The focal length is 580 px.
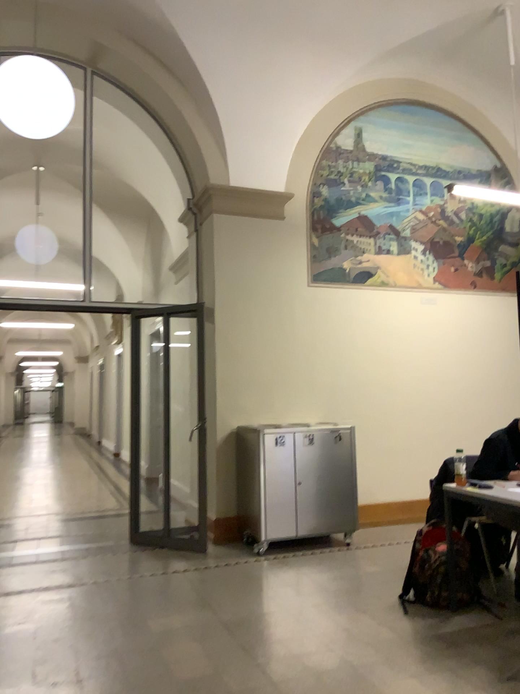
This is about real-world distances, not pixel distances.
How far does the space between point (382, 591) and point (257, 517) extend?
1329mm

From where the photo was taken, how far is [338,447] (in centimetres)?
499

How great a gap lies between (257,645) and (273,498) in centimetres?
183

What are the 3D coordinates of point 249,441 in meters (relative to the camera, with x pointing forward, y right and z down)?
(4.95, -0.08, 0.88)

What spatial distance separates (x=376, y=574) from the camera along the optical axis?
12.7 ft

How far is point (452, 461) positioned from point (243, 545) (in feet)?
6.20

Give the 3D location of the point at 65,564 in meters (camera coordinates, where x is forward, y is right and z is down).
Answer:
(4.29, -1.44, 1.67)

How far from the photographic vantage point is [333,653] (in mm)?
2756

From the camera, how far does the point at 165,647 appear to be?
2.86 m

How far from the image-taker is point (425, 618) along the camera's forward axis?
3.15 meters

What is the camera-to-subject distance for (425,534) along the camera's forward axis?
3.63 meters

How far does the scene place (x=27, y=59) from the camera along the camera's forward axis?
3.46 m

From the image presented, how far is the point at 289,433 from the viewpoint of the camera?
476 cm

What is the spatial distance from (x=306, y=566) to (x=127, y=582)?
124 centimetres

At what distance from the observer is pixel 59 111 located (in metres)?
3.50

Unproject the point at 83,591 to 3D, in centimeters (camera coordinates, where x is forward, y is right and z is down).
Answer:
(371, -113, 162)
